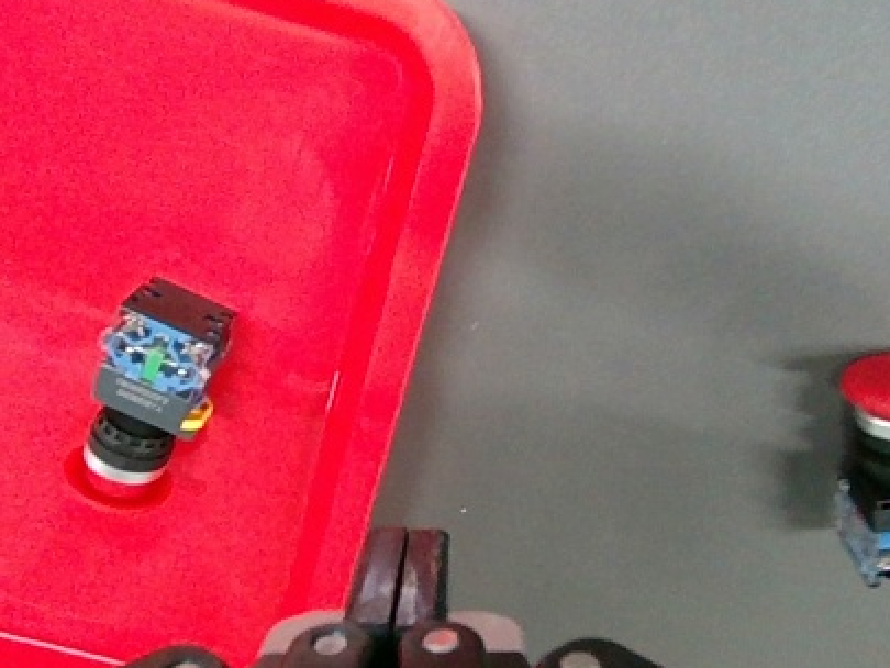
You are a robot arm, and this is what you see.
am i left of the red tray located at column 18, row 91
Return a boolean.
false

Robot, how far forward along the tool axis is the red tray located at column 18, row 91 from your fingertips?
12.9 cm

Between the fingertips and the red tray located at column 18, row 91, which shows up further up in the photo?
the red tray located at column 18, row 91

